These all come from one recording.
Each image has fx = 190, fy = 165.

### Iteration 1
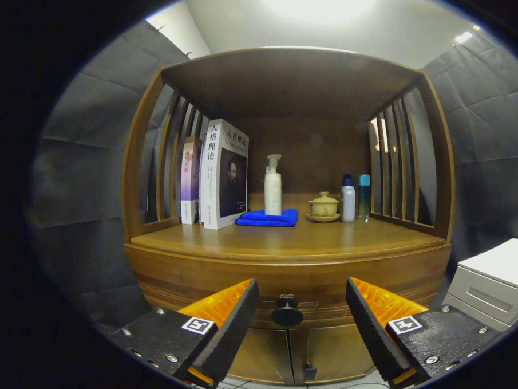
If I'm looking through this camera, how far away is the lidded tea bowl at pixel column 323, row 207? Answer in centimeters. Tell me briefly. Its depth is about 43.5 centimetres.
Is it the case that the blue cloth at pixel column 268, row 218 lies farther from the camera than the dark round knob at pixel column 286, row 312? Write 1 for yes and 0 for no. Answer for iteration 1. 1
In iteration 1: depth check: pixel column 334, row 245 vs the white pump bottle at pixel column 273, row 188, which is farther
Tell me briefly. That's the white pump bottle at pixel column 273, row 188.

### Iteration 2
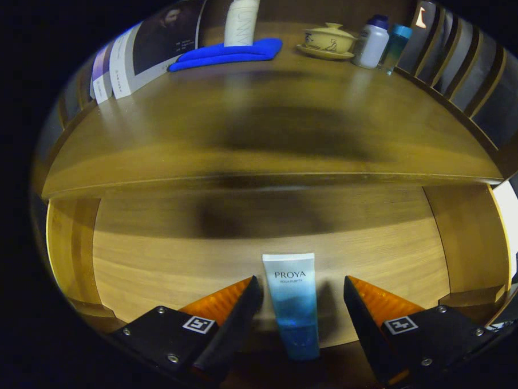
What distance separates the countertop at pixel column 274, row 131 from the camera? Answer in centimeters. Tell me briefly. It's roughly 8.7 centimetres from the lens.
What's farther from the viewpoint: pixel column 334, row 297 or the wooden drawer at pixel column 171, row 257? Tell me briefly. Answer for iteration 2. The wooden drawer at pixel column 171, row 257, by depth.
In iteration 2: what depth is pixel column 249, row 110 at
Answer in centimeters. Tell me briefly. I'd estimate 9.9 centimetres.

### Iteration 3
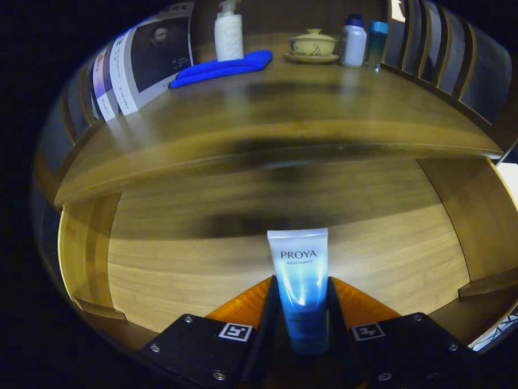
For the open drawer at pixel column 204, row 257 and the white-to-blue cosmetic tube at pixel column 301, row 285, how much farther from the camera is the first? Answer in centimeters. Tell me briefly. Something like 7.1 centimetres.

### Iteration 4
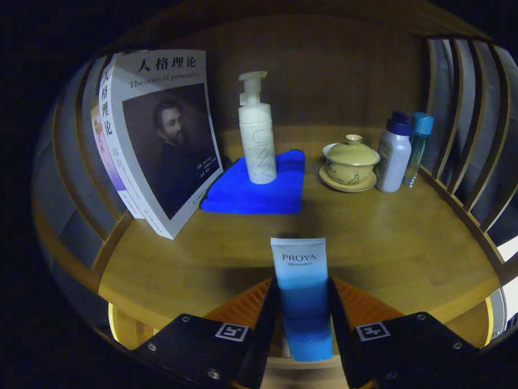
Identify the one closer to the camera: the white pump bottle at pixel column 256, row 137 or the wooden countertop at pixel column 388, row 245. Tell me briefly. The wooden countertop is nearer.

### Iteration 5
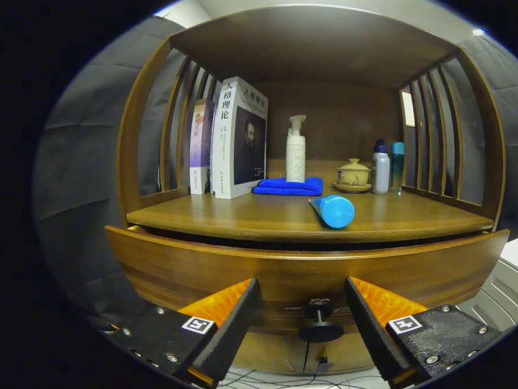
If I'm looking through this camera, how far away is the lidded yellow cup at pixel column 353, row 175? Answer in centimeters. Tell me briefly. Estimated at 35.3 centimetres.
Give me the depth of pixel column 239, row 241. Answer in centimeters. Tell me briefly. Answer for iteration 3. Close to 18.2 centimetres.
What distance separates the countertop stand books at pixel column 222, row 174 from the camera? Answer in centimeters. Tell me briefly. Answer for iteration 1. I'd estimate 40.5 centimetres.
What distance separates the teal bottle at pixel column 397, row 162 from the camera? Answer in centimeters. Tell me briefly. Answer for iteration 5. Maybe 34.4 centimetres.
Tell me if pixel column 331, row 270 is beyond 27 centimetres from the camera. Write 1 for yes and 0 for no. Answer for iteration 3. 0
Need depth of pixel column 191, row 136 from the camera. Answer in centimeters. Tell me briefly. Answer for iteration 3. Depth: 10.5 centimetres.
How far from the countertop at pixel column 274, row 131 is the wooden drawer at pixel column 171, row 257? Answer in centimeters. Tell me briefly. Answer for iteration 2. Looks like 16.9 centimetres.
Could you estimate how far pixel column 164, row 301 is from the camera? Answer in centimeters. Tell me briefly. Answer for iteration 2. Somewhere near 14.5 centimetres.
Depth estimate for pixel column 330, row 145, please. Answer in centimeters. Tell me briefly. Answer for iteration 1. It's roughly 55.5 centimetres from the lens.
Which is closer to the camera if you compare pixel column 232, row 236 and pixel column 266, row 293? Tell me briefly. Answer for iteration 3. It looks like pixel column 266, row 293 is nearer.
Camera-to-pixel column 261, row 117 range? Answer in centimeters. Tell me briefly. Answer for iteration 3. I'd say 10.6 centimetres.
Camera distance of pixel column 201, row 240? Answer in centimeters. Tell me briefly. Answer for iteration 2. 17.9 centimetres from the camera.
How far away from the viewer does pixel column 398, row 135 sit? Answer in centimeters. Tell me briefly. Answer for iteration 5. Looks like 41.2 centimetres.
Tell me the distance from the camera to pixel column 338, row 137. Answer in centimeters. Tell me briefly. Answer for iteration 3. 8.4 centimetres from the camera.
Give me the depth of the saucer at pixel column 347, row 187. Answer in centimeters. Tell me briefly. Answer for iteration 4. 23.9 centimetres from the camera.
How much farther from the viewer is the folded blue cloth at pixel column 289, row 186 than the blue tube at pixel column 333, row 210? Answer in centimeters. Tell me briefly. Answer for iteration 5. About 20.1 centimetres.
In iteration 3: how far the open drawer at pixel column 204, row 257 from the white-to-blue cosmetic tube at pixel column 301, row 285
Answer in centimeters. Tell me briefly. It's about 11.0 centimetres.
